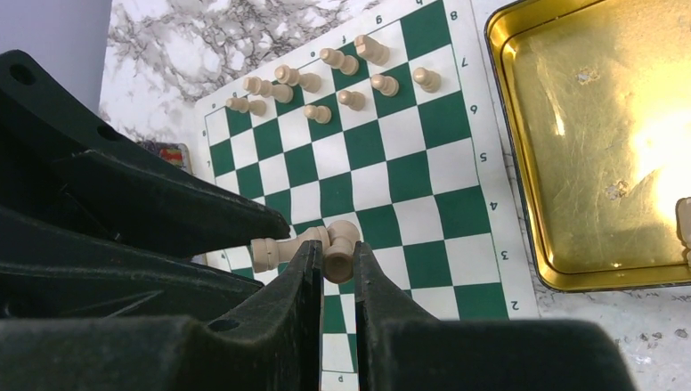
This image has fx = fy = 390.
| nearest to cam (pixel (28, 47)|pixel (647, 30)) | Pixel (647, 30). |
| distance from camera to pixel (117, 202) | 0.156 metres. |
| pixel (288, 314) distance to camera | 0.079 metres. |
